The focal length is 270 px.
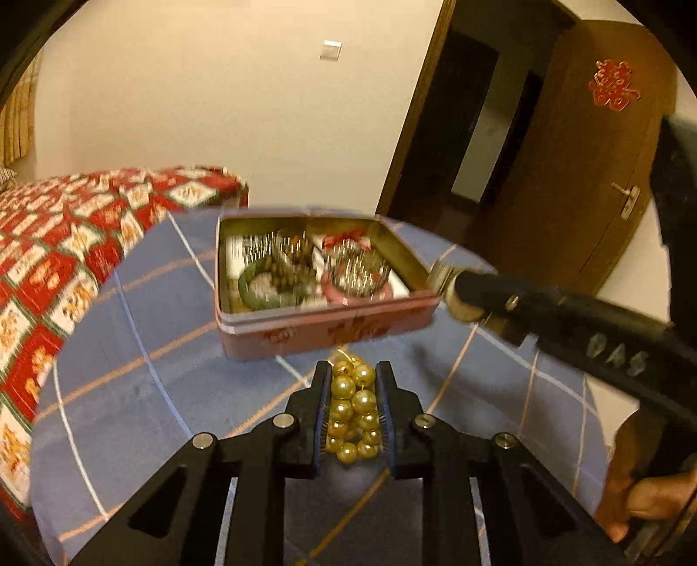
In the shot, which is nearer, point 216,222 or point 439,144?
point 216,222

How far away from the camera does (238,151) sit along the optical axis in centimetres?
117.5

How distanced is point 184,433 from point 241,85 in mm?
1470

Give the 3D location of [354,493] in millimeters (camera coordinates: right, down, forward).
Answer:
(2, 121, 137)

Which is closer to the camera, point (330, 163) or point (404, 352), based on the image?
point (404, 352)

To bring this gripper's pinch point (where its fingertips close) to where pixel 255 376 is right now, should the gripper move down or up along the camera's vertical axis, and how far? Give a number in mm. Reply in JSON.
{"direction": "down", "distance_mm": 22}

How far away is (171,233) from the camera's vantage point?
0.263 metres

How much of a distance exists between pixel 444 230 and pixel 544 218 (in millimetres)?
1179

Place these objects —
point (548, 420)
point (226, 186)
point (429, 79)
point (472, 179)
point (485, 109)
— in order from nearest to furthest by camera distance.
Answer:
point (548, 420), point (226, 186), point (429, 79), point (485, 109), point (472, 179)

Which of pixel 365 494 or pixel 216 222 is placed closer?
pixel 365 494

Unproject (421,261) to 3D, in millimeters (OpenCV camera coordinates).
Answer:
(72, -40, 270)

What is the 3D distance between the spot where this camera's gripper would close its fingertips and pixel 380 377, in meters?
0.028

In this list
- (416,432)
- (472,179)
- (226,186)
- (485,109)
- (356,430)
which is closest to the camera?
(416,432)

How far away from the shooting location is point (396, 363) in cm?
22.5

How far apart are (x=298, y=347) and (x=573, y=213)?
4.521ft

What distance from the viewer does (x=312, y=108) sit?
1053mm

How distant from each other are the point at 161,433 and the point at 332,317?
15.1 centimetres

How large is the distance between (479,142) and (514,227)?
178.4 centimetres

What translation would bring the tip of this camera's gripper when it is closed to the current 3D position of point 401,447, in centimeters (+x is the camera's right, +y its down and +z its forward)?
(1.5, 0.9, -6.1)

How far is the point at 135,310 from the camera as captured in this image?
18.2 cm

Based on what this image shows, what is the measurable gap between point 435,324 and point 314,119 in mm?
1258

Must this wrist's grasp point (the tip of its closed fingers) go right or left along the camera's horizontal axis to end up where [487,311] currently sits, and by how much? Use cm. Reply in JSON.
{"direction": "right", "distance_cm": 6.8}

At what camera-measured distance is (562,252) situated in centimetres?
98.7

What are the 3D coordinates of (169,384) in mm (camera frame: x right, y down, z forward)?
(-131, 61, 154)

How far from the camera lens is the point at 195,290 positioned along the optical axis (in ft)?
0.737

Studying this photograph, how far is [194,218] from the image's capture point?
0.981 ft

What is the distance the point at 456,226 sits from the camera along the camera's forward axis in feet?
8.187
